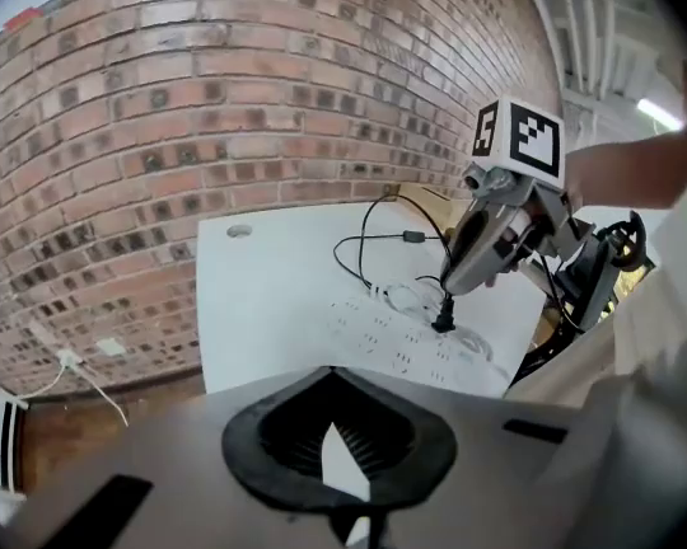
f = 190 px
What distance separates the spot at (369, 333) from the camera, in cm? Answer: 21.7
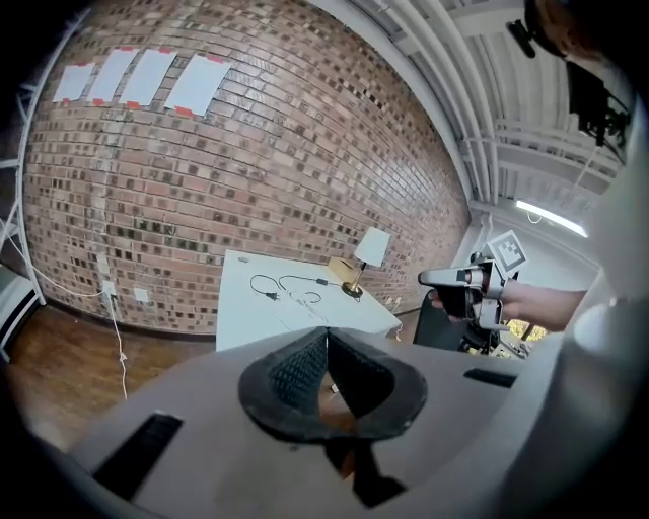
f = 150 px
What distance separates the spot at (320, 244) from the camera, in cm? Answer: 100.6
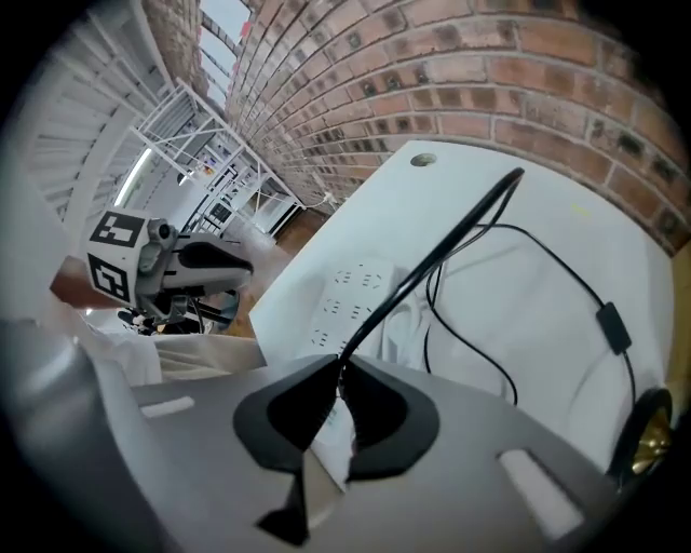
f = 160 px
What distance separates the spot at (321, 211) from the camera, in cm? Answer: 160.3
